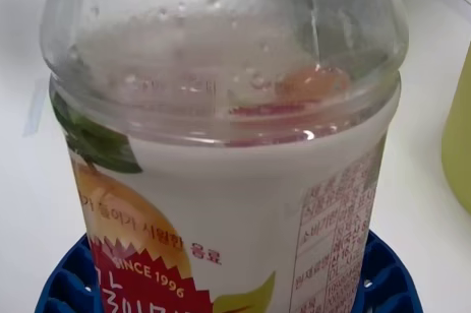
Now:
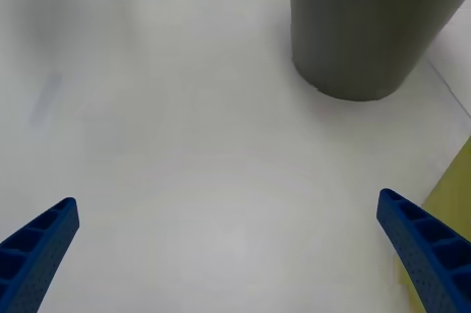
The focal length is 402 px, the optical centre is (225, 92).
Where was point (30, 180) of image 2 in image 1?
[37, 201]
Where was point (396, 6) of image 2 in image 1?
out of view
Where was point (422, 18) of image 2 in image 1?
out of view
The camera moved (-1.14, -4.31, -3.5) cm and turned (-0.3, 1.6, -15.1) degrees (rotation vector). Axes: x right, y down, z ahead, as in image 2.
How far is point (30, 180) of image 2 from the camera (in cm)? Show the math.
Same point in image 1: (37, 201)
Lens distortion: small
Without the rotation = (37, 201) rotated by (0.3, -1.6, 15.1) degrees = (1, 145)
Parallax in y = 145 - 180 = -35 px
Pixels from centre = 145 - 92 = 53 px
Depth = (focal length * move down - pixels from centre * move ahead) / parallax = (402 * (-4.31) - 53 * (-3.5)) / (-35) = (-1732.62 - (-185.5)) / (-35) = -1547.12 / (-35) = 44.2 cm
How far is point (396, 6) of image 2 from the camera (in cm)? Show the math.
Same point in image 1: out of view, so can't triangulate
Estimated depth ≈ 33.8 cm
